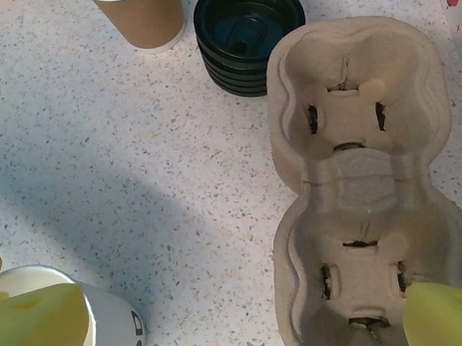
Which way should a virtual pan shift the view, right or left, so that the brown pulp cup carrier near (x=360, y=109) drifts toward the edge?
a) left
b) right
a)
Is it true or false that the lidless white paper cup near (x=114, y=343) lies on the side of the brown pulp cup carrier near (x=360, y=109) opposite the right?
a) false
b) true
b)
Should a hand pushing the lidless white paper cup near (x=114, y=343) toward the gripper rest on its left side, camera's view?
a) no
b) yes
b)
